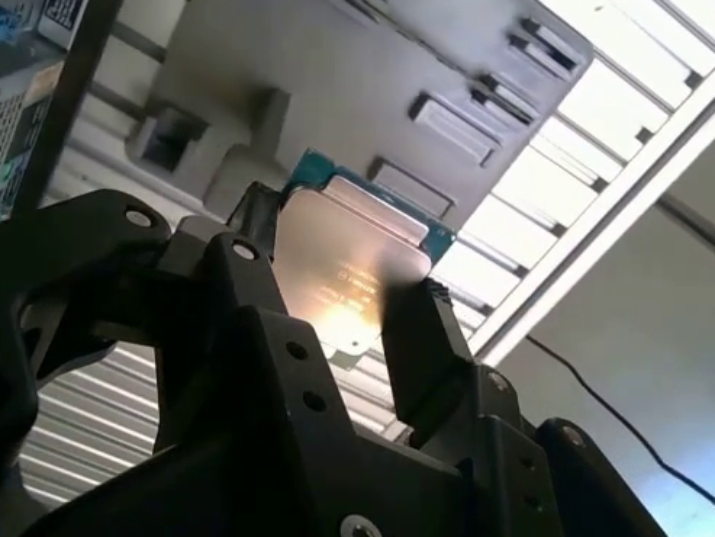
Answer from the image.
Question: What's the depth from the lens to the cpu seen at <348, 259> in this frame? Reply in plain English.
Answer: The cpu seen at <348, 259> appears at a camera distance of 14.0 cm.

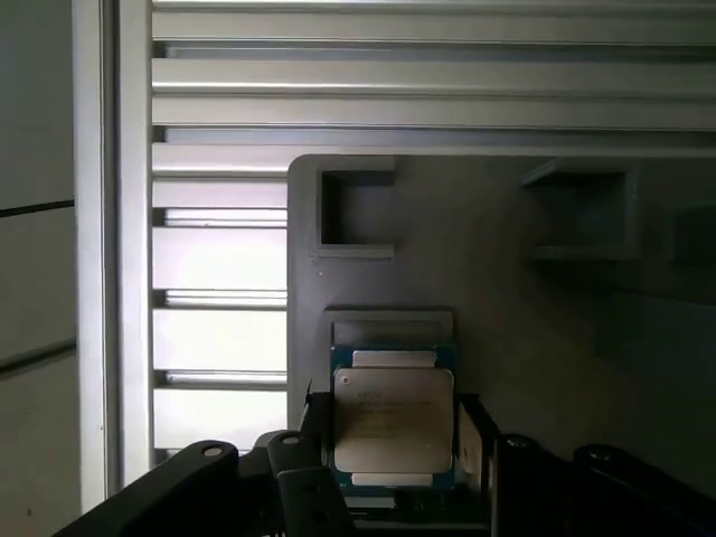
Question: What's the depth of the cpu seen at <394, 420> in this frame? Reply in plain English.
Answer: The cpu seen at <394, 420> appears at a camera distance of 15.6 cm.

